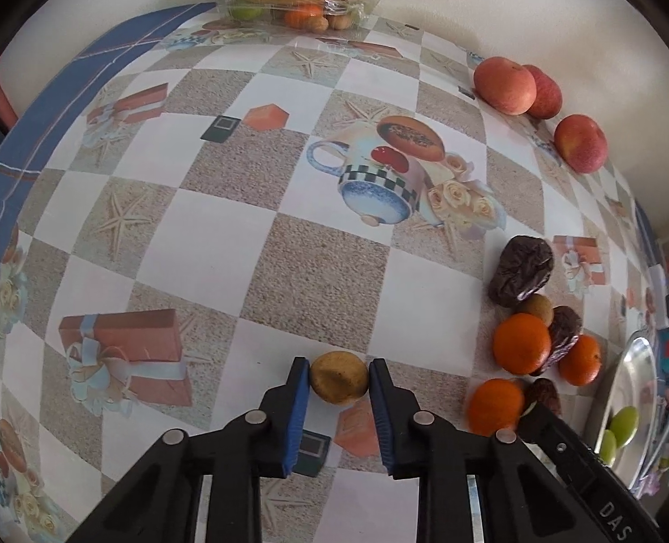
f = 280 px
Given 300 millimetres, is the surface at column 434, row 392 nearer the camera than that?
Yes
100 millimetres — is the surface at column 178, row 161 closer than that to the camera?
No
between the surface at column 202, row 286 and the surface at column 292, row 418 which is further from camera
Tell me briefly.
That would be the surface at column 202, row 286.
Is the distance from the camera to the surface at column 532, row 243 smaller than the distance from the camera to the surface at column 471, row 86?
Yes
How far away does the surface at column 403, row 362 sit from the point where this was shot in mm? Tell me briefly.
Approximately 135 millimetres.
